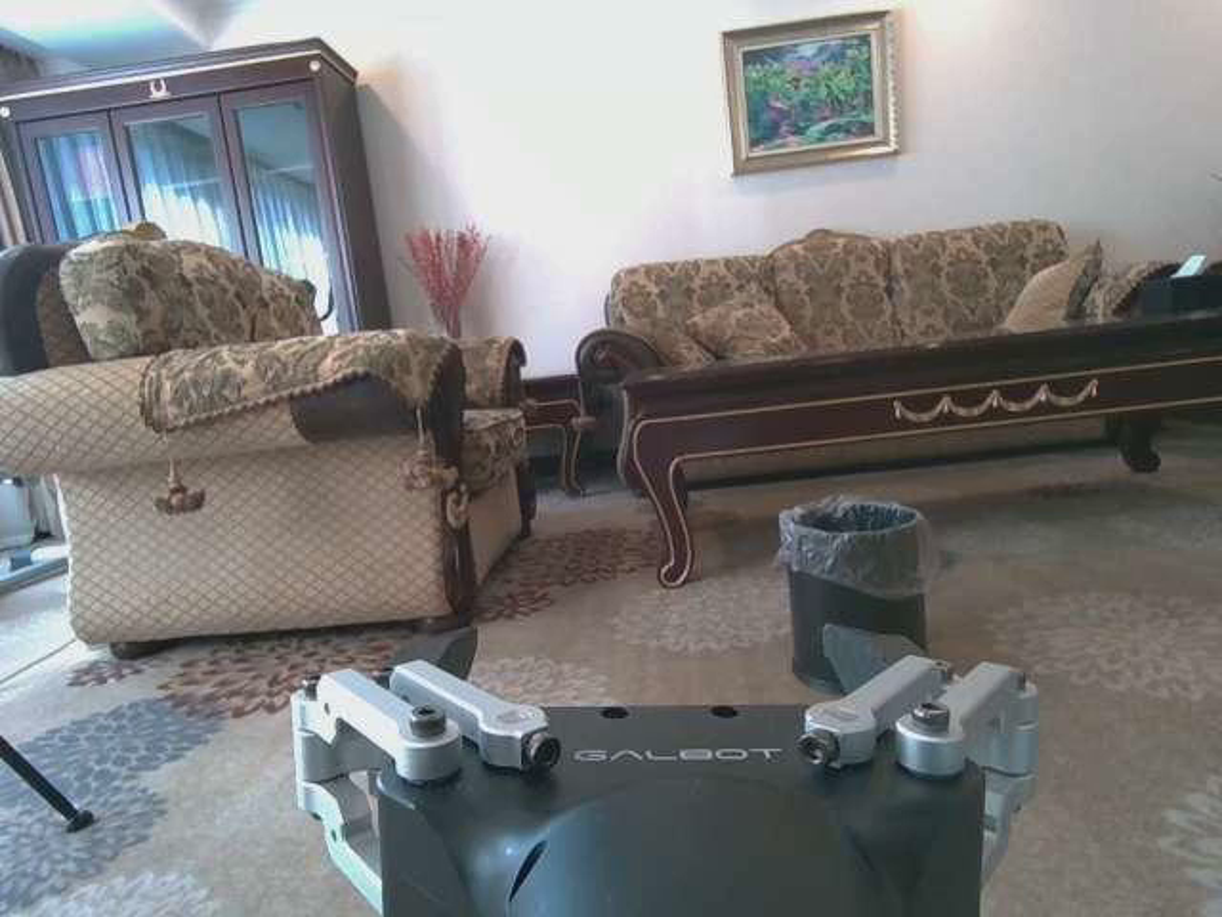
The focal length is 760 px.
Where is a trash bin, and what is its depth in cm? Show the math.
Location: (860, 558)
Edges: (790, 599), (928, 582)
Size in the image = √((928 - 790)² + (599 - 582)²) = 139 px
Actual size ≈ 21.1 cm
Distance from the camera = focal length · actual size / size in the image = 760 · 21.1 / 139 = 115.4 cm
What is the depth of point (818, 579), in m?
1.117
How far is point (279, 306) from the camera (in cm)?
220.3
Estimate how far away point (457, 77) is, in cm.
362.2
